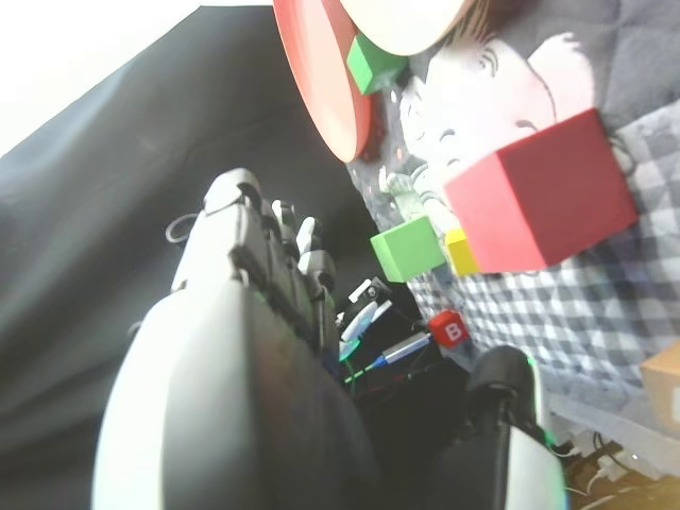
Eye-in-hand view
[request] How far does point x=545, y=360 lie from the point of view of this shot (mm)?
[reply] 264 mm
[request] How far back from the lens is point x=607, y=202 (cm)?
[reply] 13.1 cm
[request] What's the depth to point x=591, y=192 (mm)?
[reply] 130 mm
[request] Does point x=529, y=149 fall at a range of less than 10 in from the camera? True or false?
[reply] True
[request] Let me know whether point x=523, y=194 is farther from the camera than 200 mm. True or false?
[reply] False
